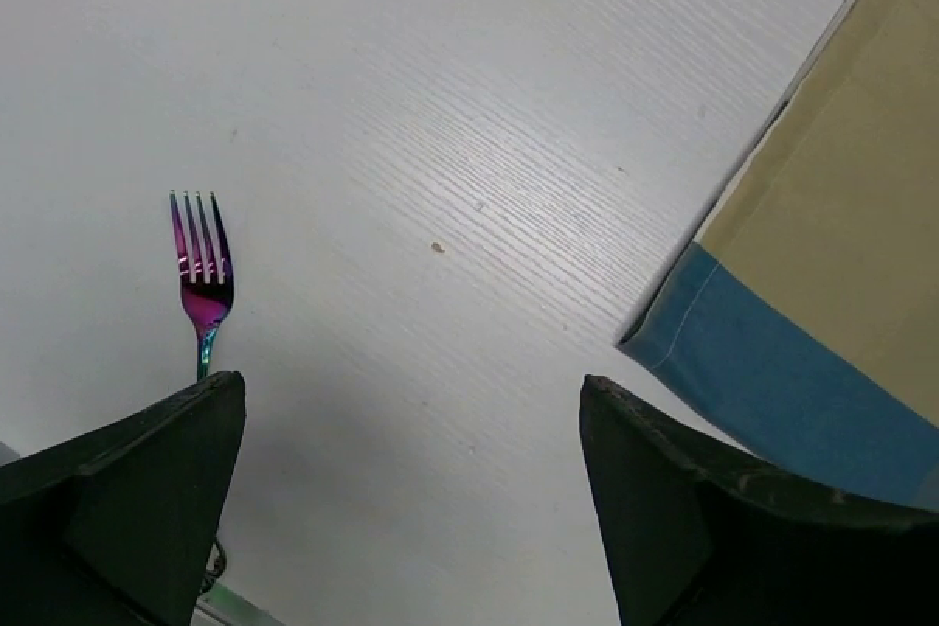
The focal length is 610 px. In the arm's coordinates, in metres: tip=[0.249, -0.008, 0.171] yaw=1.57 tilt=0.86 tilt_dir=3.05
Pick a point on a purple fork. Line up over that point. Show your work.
Purple fork: pixel (210, 289)
Where the gripper would land: (391, 344)
Offset right in the image ≈ -0.091 m
Offset up in the image ≈ 0.028 m
Image right, in the arm's axes = (cos(yaw), sin(yaw)) = (cos(1.57), sin(1.57)) = (0.001, 1.000)
Image up, in the arm's axes = (-sin(yaw), cos(yaw)) = (-1.000, 0.001)
Move = offset right × image right + offset up × image up = -0.091 × (0.001, 1.000) + 0.028 × (-1.000, 0.001) = (-0.028, -0.091) m
Target = tip + move = (0.249, -0.008) + (-0.028, -0.091) = (0.221, -0.099) m
Length of the move = √((-0.028)² + (-0.091)²) = 0.095 m
Already lined up (within 0.02 m)? 0.095 ≥ 0.02, so no
